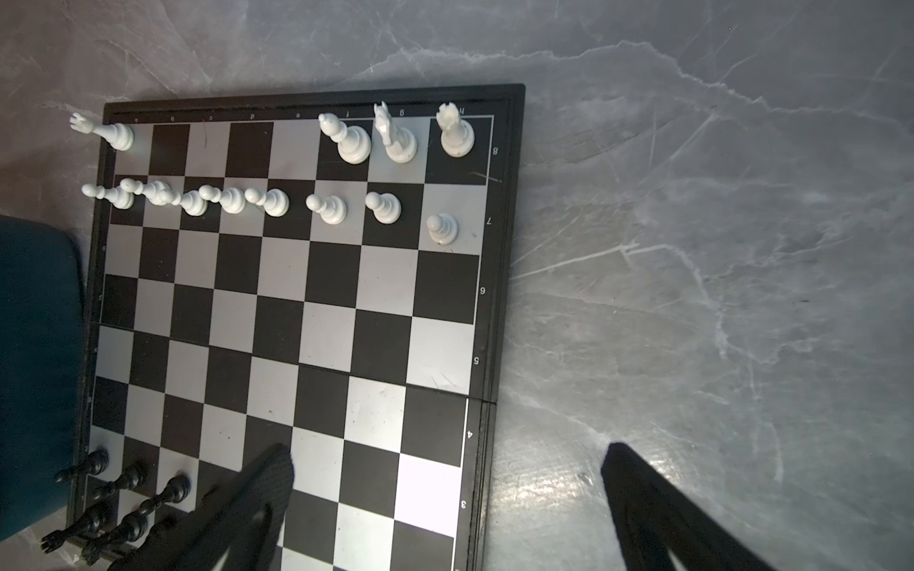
Q1. For an observer opposite the camera and looking at it, does the white pawn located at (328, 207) appear to the right of the glossy black chessman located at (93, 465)?
A1. no

Q2. If this image were shown on a transparent display and viewed from its front, is the white pawn to the right or left of the glossy black chessman?
A2. right

